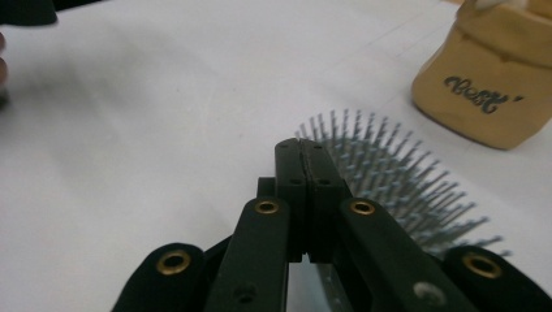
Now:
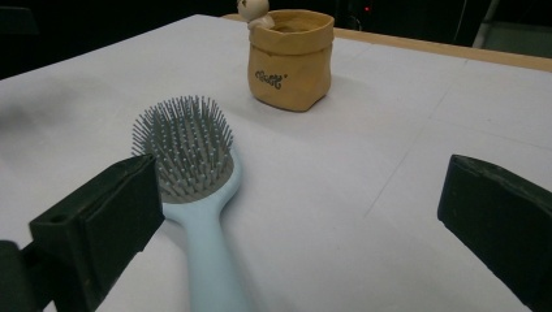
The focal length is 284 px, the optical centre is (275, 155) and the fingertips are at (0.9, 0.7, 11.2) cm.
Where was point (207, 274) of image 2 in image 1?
out of view
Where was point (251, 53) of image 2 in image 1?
[452, 45]
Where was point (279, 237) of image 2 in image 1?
out of view
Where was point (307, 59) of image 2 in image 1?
out of view
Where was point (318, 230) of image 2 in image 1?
out of view
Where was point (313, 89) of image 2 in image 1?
[541, 123]
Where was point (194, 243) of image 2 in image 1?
out of view
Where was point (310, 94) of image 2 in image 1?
[535, 129]
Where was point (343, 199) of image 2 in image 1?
out of view
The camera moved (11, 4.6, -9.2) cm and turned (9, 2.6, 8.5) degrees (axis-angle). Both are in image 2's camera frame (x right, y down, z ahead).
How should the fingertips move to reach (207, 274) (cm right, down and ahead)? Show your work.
Match in image 1: out of view, so can't triangulate
Estimated depth ~ 14.5 cm
Right of the camera = (x - centre x) * depth / focal length = (207 - 275) * 14.5 / 284 = -3.5 cm
Down from the camera = (y - centre y) * depth / focal length = (274 - 155) * 14.5 / 284 = 6.1 cm
Offset = (right, down, depth) - fingertips = (-3.5, 6.1, 14.5) - (0.9, 0.7, 11.2) = (-4.4, 5.4, 3.3) cm
Would closing now pinch that exact spot? no
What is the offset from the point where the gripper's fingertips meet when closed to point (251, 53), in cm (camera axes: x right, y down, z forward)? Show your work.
Match in image 1: (452, 45)
Lens distortion: small
With the camera's turn undone = (452, 45) rotated by (-9, -2.6, -8.5) degrees = (413, 74)
Disparity in x = 413 - 251 = 162 px
Pixels from centre = 413 - 275 = 138 px
Depth = (focal length * move right - pixels from centre * move ahead) / disparity = (284 * 11 - 138 * (-9.2)) / 162 = (3124 - (-1269.6)) / 162 = 4393.6 / 162 = 27.1 cm
Right of the camera = (x - centre x) * depth / focal length = (251 - 275) * 27.1 / 284 = -2.3 cm
Down from the camera = (y - centre y) * depth / focal length = (53 - 155) * 27.1 / 284 = -9.7 cm
Offset = (right, down, depth) - fingertips = (-2.3, -9.7, 27.1) - (0.9, 0.7, 11.2) = (-3.2, -10.4, 15.9) cm
Would closing now pinch that exact spot? no
